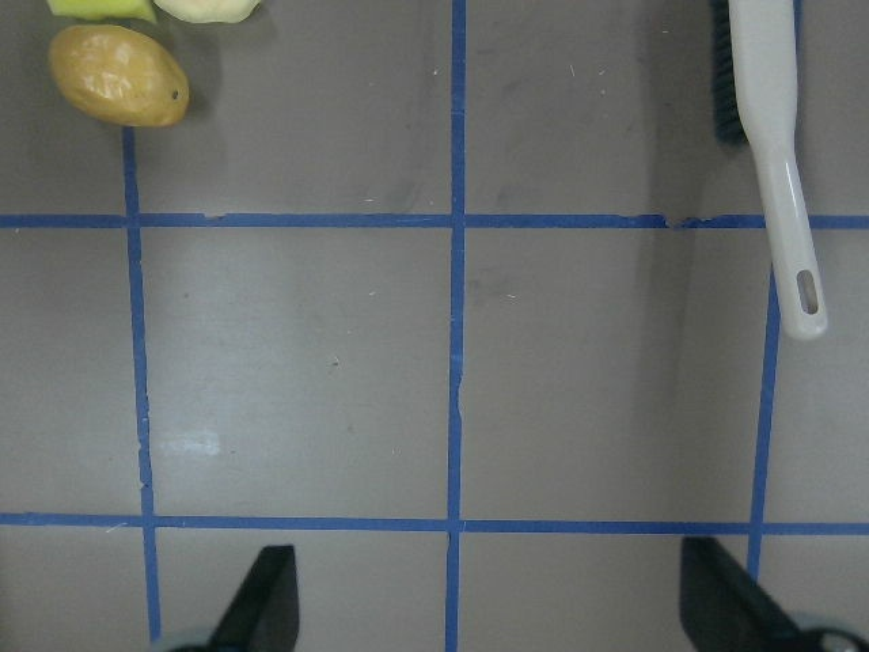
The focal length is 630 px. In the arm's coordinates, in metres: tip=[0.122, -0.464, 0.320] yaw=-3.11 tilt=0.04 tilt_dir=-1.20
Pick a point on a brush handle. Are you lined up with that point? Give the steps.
Brush handle: pixel (788, 204)
Spot straight below the gripper: (462, 374)
Error right in the picture ≈ 0.205 m
Error up in the picture ≈ 0.115 m
Picture right, in the arm's axes = (cos(yaw), sin(yaw)) = (cos(-3.11), sin(-3.11)) = (-1.000, -0.032)
Picture up, in the arm's axes = (-sin(yaw), cos(yaw)) = (0.032, -1.000)
Move = error right · picture right + error up · picture up = 0.205 · (-1.000, -0.032) + 0.115 · (0.032, -1.000) = (-0.201, -0.122) m
Goal = tip + move = (0.122, -0.464) + (-0.201, -0.122) = (-0.079, -0.586) m
Distance to move = √((-0.201)² + (-0.122)²) = 0.235 m
Lined up (within 0.02 m)? 0.235 ≥ 0.02, so no
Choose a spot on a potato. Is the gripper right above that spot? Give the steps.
Potato: pixel (118, 75)
Spot straight below the gripper: (462, 374)
Error right in the picture ≈ -0.218 m
Error up in the picture ≈ 0.208 m
Picture right, in the arm's axes = (cos(yaw), sin(yaw)) = (cos(-3.11), sin(-3.11)) = (-1.000, -0.032)
Picture up, in the arm's axes = (-sin(yaw), cos(yaw)) = (0.032, -1.000)
Move = error right · picture right + error up · picture up = -0.218 · (-1.000, -0.032) + 0.208 · (0.032, -1.000) = (0.225, -0.201) m
Goal = tip + move = (0.122, -0.464) + (0.225, -0.201) = (0.347, -0.665) m
Distance to move = √(0.225² + (-0.201)²) = 0.302 m
Lined up (within 0.02 m)? 0.302 ≥ 0.02, so no
